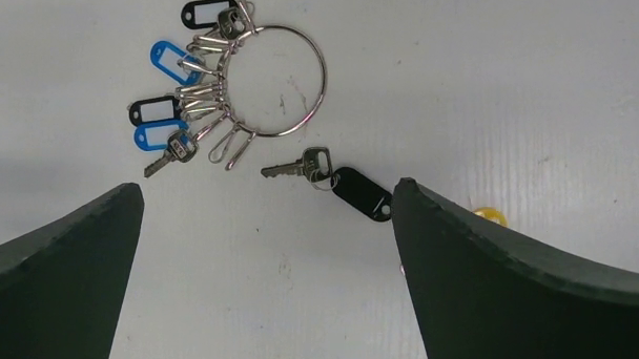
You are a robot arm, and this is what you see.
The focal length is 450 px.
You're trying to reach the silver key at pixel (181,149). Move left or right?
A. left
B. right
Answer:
A
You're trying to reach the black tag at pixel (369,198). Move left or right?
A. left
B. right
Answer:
B
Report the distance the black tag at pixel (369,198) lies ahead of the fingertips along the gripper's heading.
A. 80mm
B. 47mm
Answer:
A
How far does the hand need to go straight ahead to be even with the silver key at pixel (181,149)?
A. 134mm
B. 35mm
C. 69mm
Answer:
A
